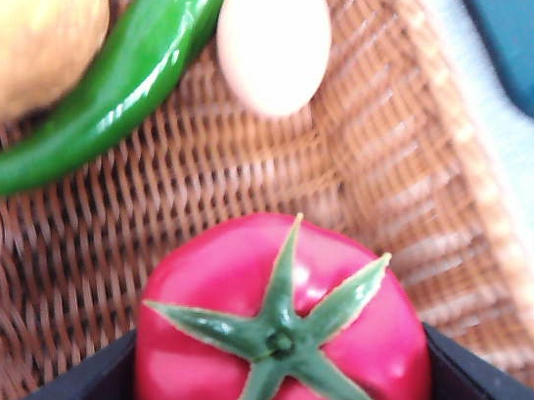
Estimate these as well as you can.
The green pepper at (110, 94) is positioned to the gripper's left.
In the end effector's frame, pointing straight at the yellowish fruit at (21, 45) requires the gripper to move up.
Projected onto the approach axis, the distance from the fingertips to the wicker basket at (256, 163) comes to 82 millimeters.
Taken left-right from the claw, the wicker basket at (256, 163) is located 12 millimeters left.
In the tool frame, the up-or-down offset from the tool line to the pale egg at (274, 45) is 78 millimeters up.
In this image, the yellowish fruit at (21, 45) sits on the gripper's left.
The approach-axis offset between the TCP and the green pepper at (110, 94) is 65 millimeters.
